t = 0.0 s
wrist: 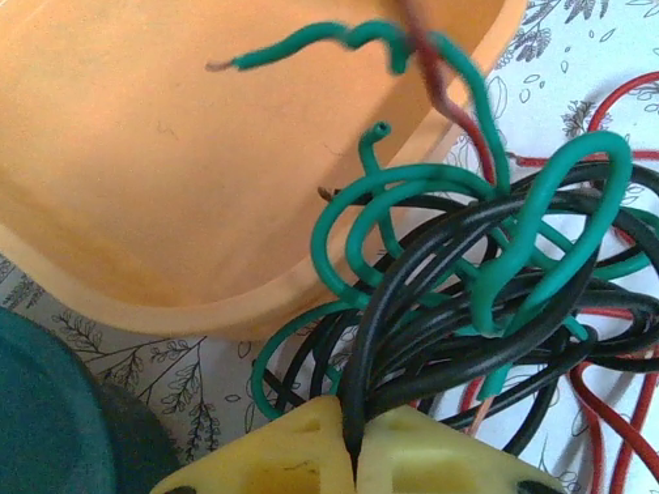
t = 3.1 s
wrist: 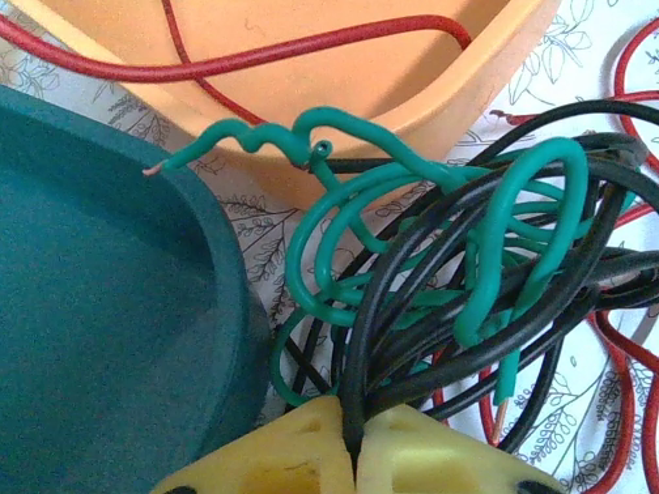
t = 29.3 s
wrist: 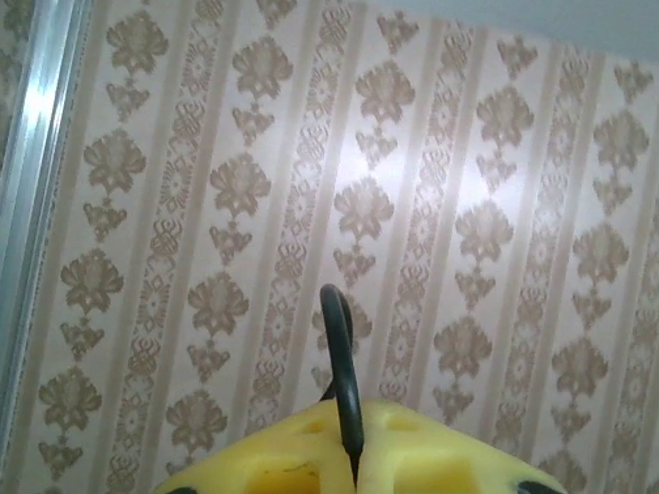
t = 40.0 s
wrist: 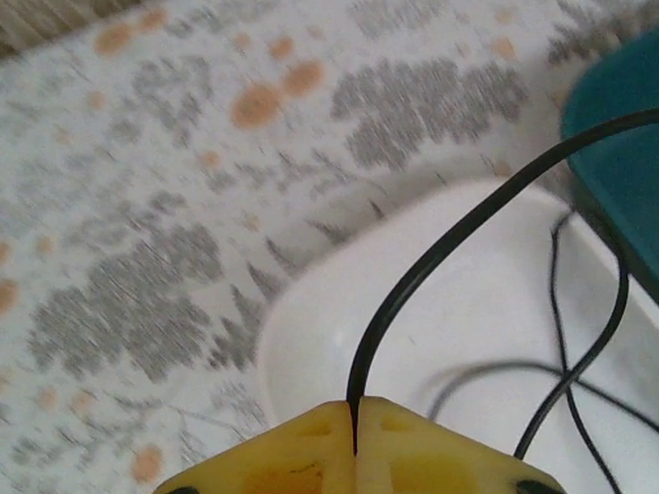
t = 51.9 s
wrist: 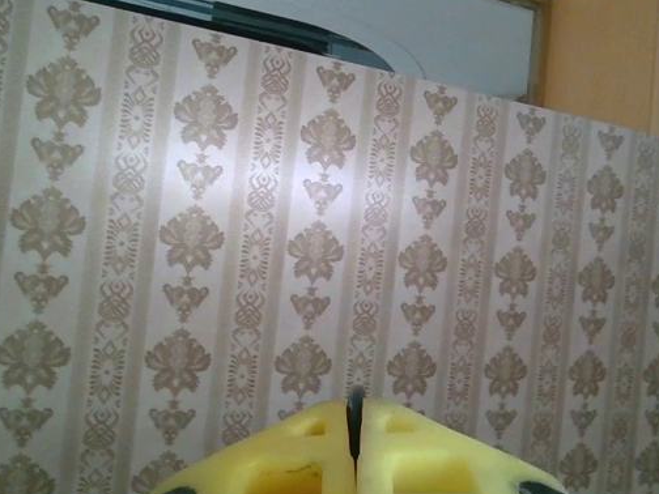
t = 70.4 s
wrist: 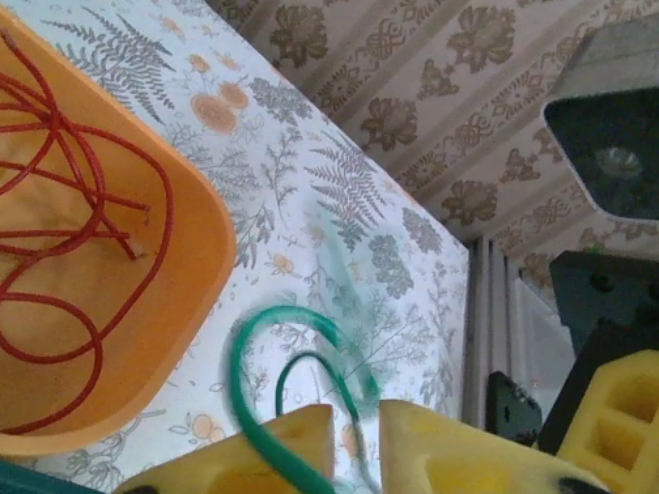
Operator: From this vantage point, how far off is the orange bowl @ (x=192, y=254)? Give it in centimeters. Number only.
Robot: 27.4
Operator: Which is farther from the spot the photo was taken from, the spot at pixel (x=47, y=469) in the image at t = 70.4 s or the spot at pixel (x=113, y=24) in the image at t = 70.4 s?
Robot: spot at pixel (x=113, y=24) in the image at t = 70.4 s
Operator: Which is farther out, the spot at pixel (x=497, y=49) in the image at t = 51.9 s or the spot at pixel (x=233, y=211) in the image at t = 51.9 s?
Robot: spot at pixel (x=497, y=49) in the image at t = 51.9 s
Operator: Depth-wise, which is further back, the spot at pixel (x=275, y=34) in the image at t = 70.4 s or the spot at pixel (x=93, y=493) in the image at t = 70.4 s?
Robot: spot at pixel (x=275, y=34) in the image at t = 70.4 s
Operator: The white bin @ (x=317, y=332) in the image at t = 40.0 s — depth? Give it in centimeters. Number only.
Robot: 26.0
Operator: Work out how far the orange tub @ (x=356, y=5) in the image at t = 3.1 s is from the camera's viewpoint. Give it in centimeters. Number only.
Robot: 20.5
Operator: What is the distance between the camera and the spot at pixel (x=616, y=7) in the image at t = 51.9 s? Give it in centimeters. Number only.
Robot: 197.4
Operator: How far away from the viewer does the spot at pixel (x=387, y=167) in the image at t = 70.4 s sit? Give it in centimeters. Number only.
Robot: 61.9
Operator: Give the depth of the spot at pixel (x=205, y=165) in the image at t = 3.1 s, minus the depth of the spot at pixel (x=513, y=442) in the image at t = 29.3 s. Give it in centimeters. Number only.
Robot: -38.7
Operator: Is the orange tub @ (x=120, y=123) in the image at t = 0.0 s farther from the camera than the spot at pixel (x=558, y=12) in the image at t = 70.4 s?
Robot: No.
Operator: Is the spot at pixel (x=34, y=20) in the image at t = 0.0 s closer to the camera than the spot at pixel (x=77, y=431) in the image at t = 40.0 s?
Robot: Yes.
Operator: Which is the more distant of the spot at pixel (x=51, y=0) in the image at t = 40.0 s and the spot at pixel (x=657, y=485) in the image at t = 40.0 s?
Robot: spot at pixel (x=51, y=0) in the image at t = 40.0 s
